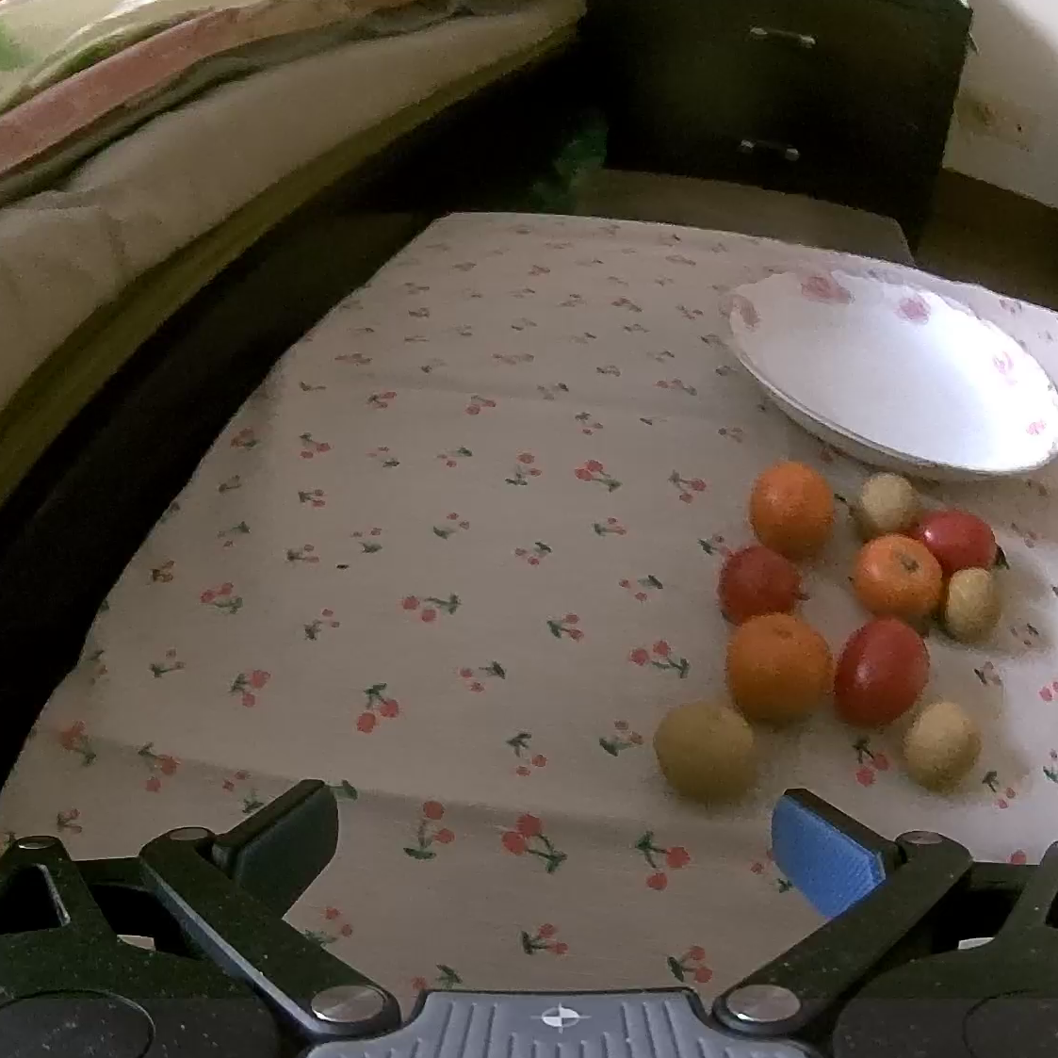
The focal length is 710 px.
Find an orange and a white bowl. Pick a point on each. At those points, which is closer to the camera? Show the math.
Orange: pixel (778, 670), depth ≈ 20.3 cm
White bowl: pixel (893, 376), depth ≈ 32.8 cm
Depths: 20.3 < 32.8
Answer: orange
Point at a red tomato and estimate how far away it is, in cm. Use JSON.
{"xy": [883, 661], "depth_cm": 20.6}
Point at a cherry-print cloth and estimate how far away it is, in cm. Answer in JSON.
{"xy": [428, 585], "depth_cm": 25.1}
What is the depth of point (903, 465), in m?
0.261
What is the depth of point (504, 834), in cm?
20.0
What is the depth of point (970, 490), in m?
0.283
